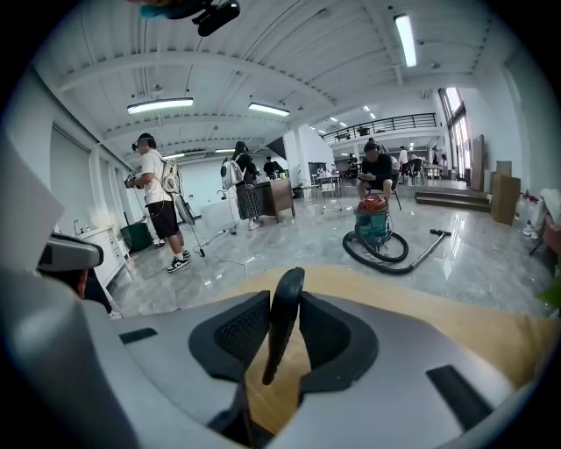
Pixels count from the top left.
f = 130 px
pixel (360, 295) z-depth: 0.21 m
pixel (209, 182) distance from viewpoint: 4.99 m
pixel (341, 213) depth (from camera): 2.25 m
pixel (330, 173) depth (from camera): 2.24 m
